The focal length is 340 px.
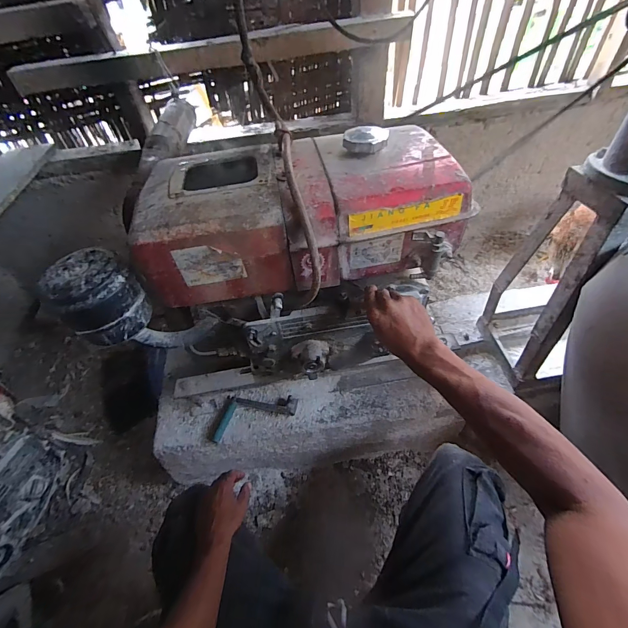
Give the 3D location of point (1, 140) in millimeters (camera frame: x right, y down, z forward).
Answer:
(-941, -523, 1017)

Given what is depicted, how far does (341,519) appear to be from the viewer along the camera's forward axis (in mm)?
832

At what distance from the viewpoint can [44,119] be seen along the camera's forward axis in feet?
3.24

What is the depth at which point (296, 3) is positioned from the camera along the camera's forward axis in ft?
2.81

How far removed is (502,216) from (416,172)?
109.3cm

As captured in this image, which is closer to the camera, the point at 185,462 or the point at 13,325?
the point at 185,462

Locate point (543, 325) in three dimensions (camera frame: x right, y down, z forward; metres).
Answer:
(0.481, 0.024, 0.708)

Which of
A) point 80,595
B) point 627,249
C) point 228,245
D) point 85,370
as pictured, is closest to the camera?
point 228,245

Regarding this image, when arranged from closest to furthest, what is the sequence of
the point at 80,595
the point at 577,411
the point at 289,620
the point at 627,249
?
the point at 289,620 → the point at 627,249 → the point at 577,411 → the point at 80,595

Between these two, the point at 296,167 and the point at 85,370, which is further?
the point at 85,370

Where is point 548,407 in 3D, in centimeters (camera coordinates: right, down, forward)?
(58.0, 23.0, 83.1)

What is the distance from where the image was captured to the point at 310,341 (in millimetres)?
598

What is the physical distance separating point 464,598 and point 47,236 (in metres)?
1.45

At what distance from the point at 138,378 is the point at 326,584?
2.622 feet

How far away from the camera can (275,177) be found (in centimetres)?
47.9

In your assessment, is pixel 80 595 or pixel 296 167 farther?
pixel 80 595

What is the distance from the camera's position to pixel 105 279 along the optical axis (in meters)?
0.47

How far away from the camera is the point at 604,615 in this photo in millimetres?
238

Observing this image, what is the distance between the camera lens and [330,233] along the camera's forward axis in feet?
1.51

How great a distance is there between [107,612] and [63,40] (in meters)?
1.36

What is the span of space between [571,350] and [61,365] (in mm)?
1455

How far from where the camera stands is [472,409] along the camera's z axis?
40.1 centimetres

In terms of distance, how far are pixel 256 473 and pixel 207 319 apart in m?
0.47
